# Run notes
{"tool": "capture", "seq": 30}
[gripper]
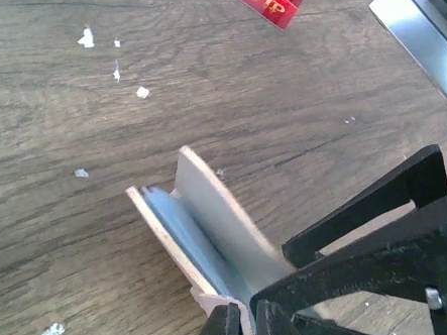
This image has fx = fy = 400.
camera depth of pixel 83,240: 18.8 cm
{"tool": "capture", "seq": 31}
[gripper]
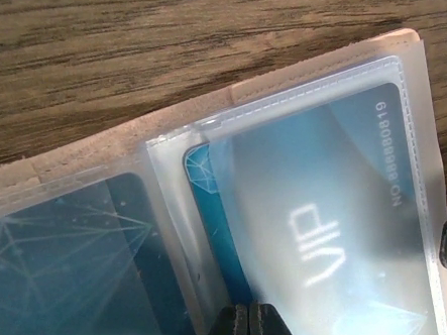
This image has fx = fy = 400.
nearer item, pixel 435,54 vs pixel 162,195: pixel 162,195
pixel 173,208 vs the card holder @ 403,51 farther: the card holder @ 403,51
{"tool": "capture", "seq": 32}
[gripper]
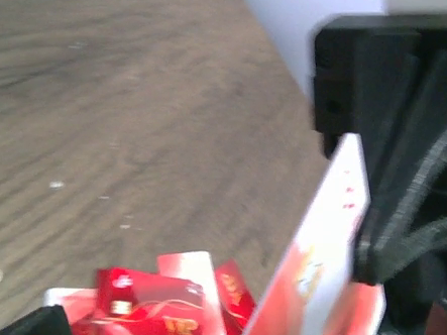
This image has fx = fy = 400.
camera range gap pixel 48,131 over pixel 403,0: 15.3 cm
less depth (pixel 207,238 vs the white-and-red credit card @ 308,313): the white-and-red credit card @ 308,313
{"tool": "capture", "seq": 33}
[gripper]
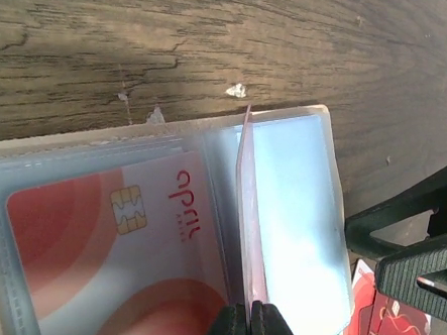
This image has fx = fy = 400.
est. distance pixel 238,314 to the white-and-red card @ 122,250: 3.4 cm
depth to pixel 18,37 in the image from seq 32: 30.8 cm
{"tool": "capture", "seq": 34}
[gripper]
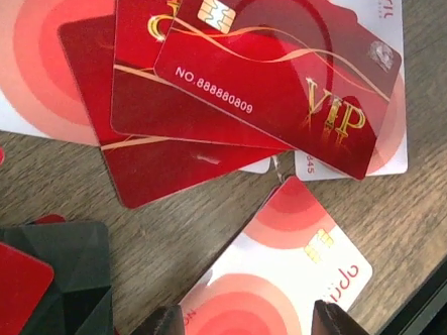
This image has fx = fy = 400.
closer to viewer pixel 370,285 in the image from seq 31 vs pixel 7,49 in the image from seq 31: pixel 7,49 in the image from seq 31
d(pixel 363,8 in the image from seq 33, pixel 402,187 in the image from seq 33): 11.7 cm
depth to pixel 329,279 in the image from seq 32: 8.1 cm
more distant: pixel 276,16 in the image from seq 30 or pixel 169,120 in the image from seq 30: pixel 276,16 in the image from seq 30
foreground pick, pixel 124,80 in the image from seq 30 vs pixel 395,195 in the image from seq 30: pixel 395,195 in the image from seq 30
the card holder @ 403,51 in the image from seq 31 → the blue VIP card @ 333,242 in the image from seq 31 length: 5.5 cm
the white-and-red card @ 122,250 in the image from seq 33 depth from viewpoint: 10.0 cm
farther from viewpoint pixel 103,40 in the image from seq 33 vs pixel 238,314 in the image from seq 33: pixel 103,40 in the image from seq 33
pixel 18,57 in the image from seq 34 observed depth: 10.6 cm
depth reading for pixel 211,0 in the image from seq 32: 53.6 cm
